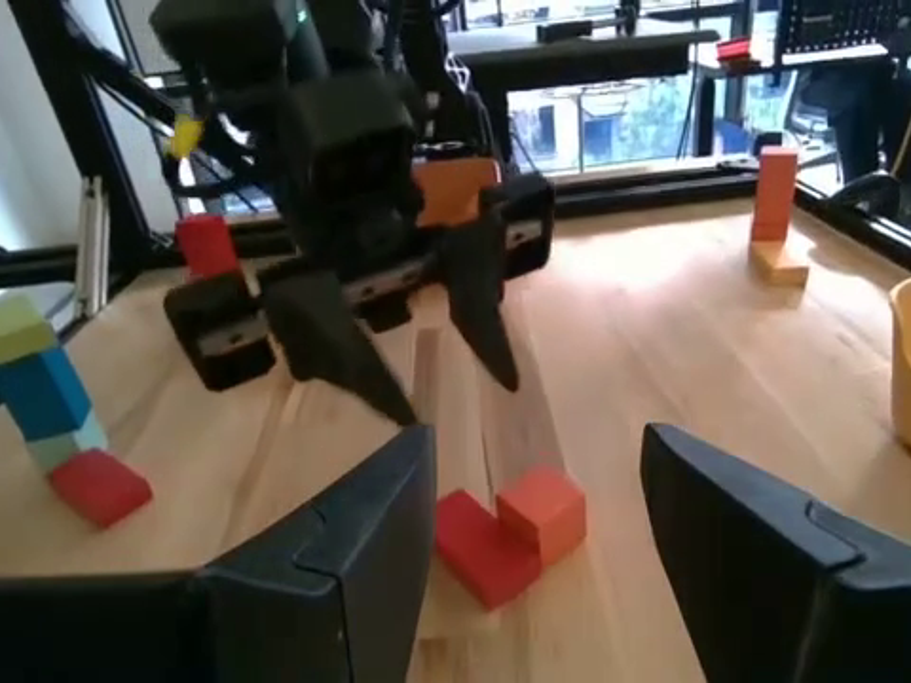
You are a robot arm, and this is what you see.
As seen in this image, should the gripper go down or up to line up with the orange block at column 539, row 505? Answer in JSON.
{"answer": "down"}
If the red block at column 492, row 562 were picked up and set down at the green block at column 16, row 334, which way would it have moved across the image: left or right? Answer in JSON.
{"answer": "left"}
For moving the green block at column 16, row 334 to the red block at column 492, row 562, state the direction in the image: up or down. Answer in JSON.
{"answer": "down"}
Which way along the image's horizontal axis does the green block at column 16, row 334 need to go to meet the orange block at column 539, row 505? Reply with left or right. Answer in JSON.
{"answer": "right"}
